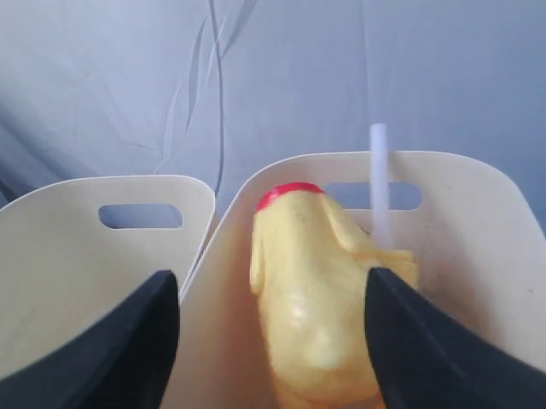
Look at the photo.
<question>How far does the camera sit from the surface at column 439, row 368? Round it. Tell me briefly.</question>
<answer>Around 3 in.</answer>
<question>What is the depth value of the surface at column 78, row 92? Round it. Tell me briefly.</question>
<answer>It's roughly 20 in from the lens.</answer>
<question>Find the real distance, not the image one, between the surface at column 368, row 207 and the surface at column 114, row 192. Round it. Tell me briefly.</question>
<answer>It comes to 8 in.</answer>
